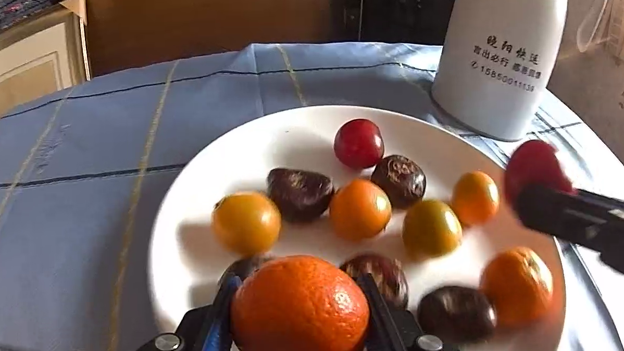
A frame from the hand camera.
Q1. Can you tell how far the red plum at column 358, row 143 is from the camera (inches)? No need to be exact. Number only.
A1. 9

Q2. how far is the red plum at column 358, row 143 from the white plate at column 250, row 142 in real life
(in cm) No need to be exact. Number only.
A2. 8

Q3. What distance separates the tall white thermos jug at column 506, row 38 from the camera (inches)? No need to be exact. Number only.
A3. 9

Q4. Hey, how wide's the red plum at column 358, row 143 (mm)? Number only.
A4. 37

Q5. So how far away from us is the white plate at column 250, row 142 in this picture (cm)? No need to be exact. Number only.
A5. 23

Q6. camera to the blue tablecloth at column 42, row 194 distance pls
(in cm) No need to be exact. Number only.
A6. 22

